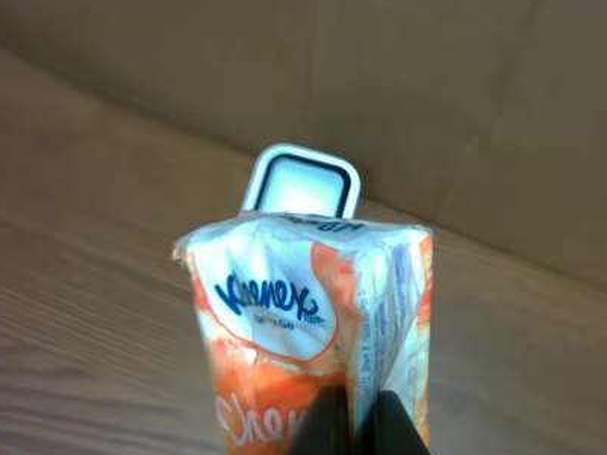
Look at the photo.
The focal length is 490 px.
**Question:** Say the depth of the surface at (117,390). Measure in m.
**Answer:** 0.406m.

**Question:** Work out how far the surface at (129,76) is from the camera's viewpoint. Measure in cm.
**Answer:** 53.7cm.

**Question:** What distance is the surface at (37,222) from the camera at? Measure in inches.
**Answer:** 19.1in.

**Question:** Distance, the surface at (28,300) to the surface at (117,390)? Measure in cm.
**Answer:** 11.6cm.

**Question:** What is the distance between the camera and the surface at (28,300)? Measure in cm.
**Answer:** 44.5cm.

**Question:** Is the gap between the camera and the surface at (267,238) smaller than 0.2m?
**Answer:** Yes.

